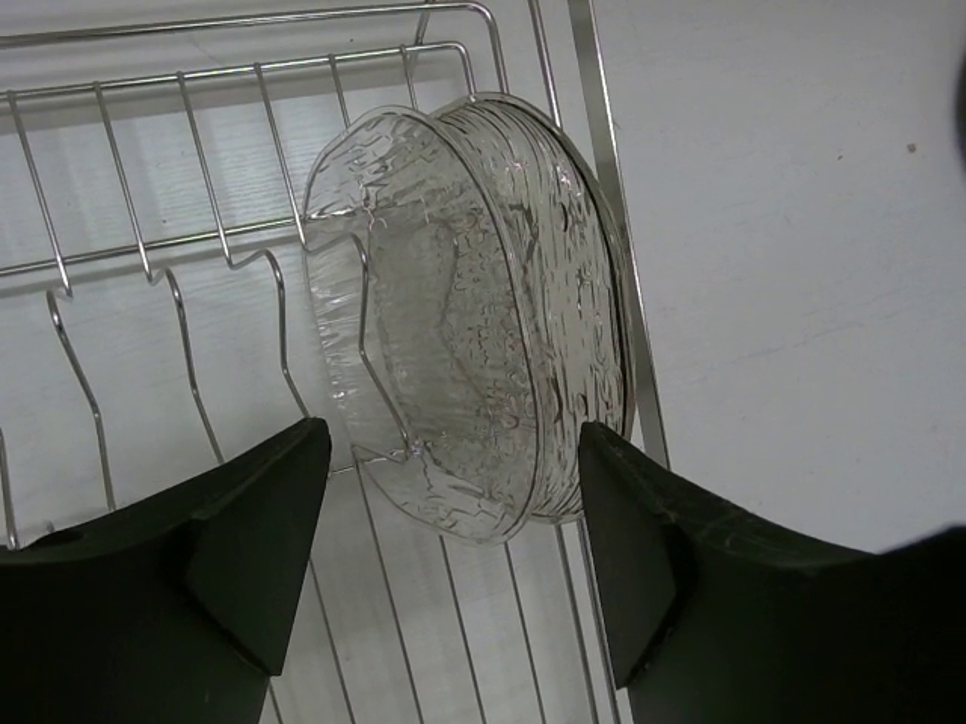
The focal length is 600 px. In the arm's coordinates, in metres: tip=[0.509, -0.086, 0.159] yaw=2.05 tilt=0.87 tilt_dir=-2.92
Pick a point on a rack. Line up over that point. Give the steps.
Rack: at (249, 242)
Going straight down, the gripper lands at: (380, 387)
Gap right in the image: about -0.058 m
Gap up in the image: about 0.067 m
Image right, in the arm's axes = (cos(yaw), sin(yaw)) = (cos(2.05), sin(2.05)) = (-0.461, 0.887)
Image up, in the arm's axes = (-sin(yaw), cos(yaw)) = (-0.887, -0.461)
Move = gap right * image right + gap up * image up = -0.058 * (-0.461, 0.887) + 0.067 * (-0.887, -0.461) = (-0.033, -0.082) m
Target = tip + move = (0.509, -0.086) + (-0.033, -0.082) = (0.476, -0.168) m
Distance to move = sqrt((-0.033)^2 + (-0.082)^2) = 0.088 m
Lined up before moving (within 0.02 m)? 0.088 >= 0.02, so no
